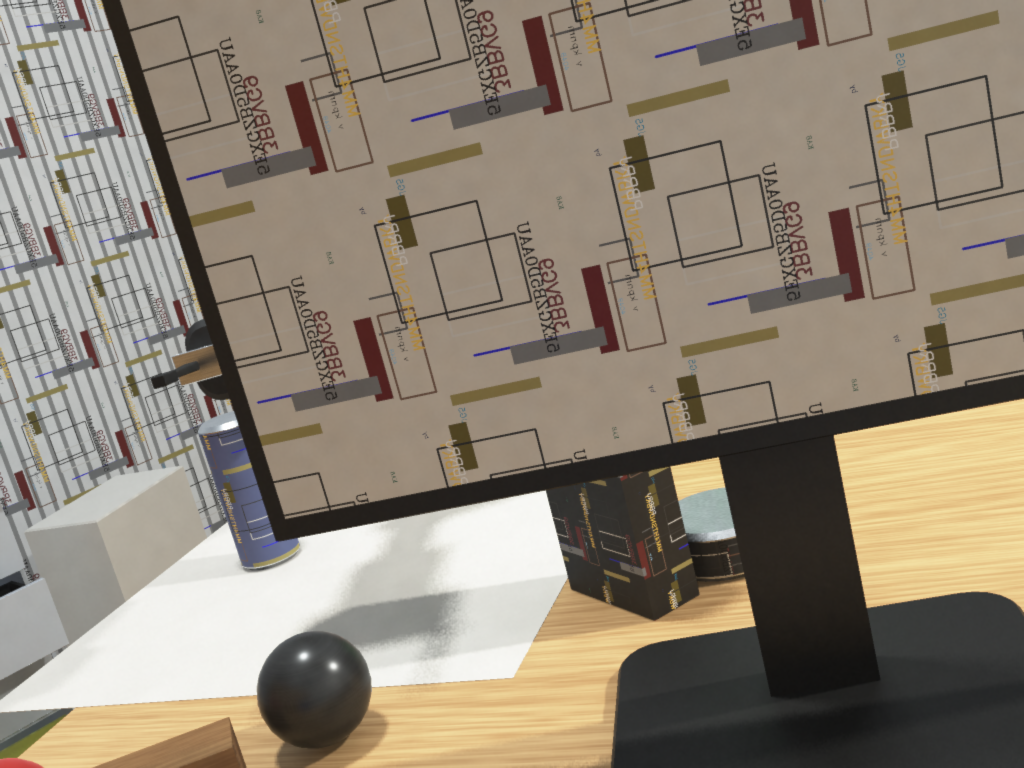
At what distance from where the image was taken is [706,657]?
0.63 metres

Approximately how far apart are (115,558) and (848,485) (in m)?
2.07

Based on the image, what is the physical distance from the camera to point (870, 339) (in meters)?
0.51

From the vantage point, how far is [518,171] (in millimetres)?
513

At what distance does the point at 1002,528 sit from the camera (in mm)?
714

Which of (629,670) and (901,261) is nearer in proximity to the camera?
(901,261)

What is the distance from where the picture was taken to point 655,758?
55.1cm

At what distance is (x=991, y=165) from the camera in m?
0.49

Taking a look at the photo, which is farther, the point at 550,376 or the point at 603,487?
the point at 603,487

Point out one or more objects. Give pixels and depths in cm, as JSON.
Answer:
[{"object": "can", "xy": [242, 495], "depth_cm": 96.1}]

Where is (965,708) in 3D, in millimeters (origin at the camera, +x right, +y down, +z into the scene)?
(212, 152, 528)

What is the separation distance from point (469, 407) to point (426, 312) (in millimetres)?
51

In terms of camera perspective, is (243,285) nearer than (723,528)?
Yes

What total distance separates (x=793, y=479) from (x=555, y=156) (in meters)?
0.19

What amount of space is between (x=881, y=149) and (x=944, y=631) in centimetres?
26.5

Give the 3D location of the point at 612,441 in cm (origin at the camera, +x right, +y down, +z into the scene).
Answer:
(4.8, 2.8, 54.2)

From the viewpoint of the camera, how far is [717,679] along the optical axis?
0.61 meters

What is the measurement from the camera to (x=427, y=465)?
0.56 meters
